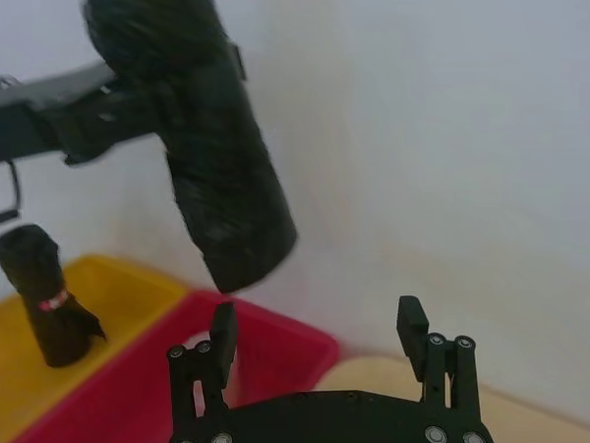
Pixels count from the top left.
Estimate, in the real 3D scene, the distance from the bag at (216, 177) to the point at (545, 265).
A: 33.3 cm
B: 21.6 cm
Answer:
B: 21.6 cm
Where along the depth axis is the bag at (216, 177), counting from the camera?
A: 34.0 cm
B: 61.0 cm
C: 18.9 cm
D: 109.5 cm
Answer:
C: 18.9 cm
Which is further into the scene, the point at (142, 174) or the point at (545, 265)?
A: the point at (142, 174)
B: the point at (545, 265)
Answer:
A: the point at (142, 174)
